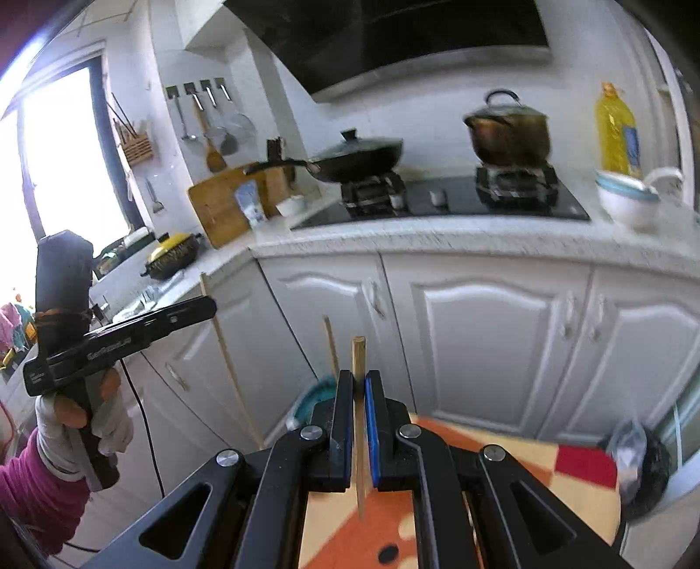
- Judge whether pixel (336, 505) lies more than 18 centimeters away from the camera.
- yes
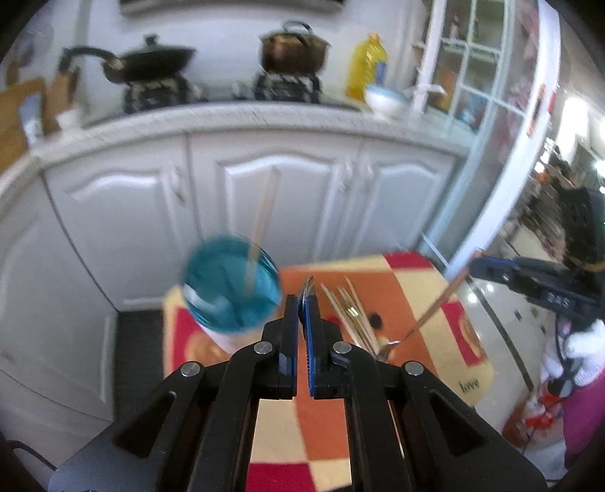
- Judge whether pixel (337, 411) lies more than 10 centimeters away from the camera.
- yes
